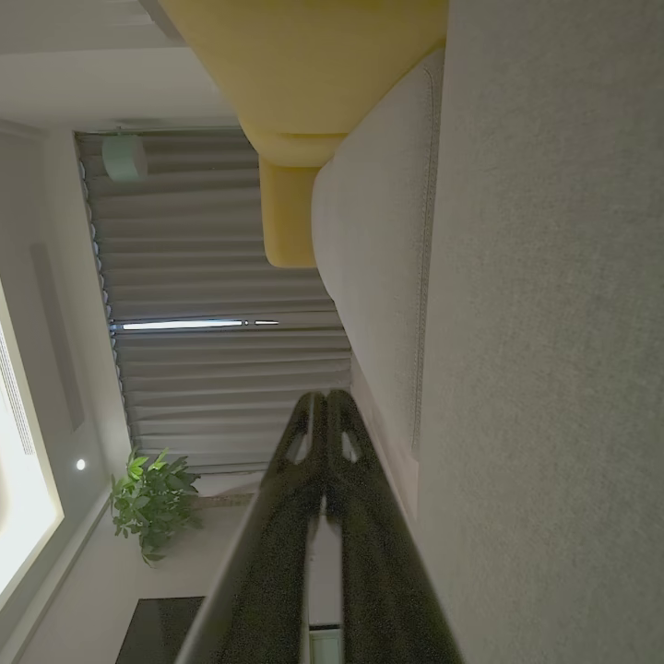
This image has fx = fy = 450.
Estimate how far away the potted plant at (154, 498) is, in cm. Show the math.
Real span ≈ 76.0 cm
Opposite edges: (151, 458), (159, 559)
Span in the image = √((159 − 151)² + (559 − 458)²) = 101 px
Distance from the camera = focal length × real span / span in the image = 450 × 76.0 / 101 = 338.6 cm
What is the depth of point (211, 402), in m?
4.111
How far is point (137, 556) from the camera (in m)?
3.391
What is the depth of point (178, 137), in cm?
336.5
